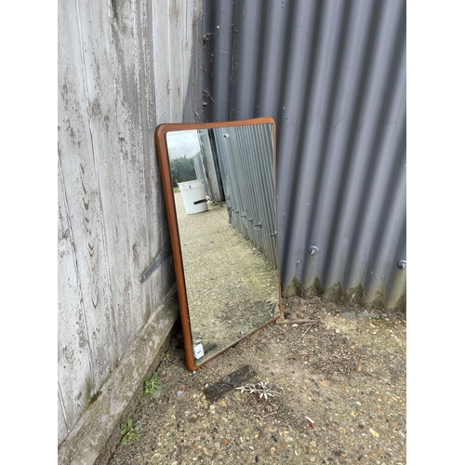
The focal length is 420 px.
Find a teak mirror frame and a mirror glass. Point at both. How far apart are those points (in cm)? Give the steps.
Teak mirror frame: at (175, 229), depth ~ 119.4 cm
Mirror glass: at (224, 230), depth ~ 133.8 cm
Difference in the image plane ~ 13.9 cm
Depth difference = 133.8 - 119.4 = 14.4 cm
Total distance = sqrt(difference in the image plane**2 + depth difference**2) = sqrt(13.9**2 + 14.4**2) = 20.0 cm
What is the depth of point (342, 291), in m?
1.730
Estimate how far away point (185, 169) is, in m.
1.191
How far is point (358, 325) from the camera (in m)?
1.630
